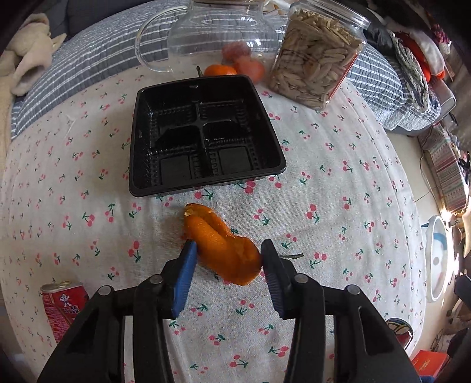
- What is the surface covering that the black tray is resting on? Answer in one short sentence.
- The black tray is on a pale tablecloth with a small speckled pattern.
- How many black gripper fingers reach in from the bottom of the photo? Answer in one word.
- Two
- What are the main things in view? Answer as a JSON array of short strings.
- ["black plastic tray", "orange-brown object", "black gripper fingers", "glass jar", "clear glass container", "red can", "patterned tablecloth", "striped cushions"]
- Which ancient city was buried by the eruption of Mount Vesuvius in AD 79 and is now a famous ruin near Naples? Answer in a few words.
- Pompeii
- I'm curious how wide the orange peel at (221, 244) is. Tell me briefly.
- It measures about 3.3 cm.
